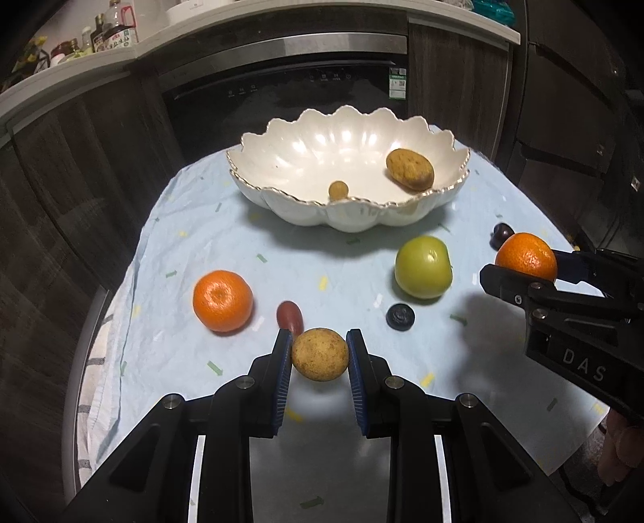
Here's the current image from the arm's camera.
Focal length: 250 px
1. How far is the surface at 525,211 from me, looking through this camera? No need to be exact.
Around 24 centimeters.
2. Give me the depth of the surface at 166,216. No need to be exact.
Around 29 centimeters.
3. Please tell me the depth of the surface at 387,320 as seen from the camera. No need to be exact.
Around 18 centimeters.
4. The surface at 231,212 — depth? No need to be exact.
Around 28 centimeters.
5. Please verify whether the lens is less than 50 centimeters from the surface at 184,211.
Yes.
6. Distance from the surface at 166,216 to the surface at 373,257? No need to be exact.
Around 28 centimeters.
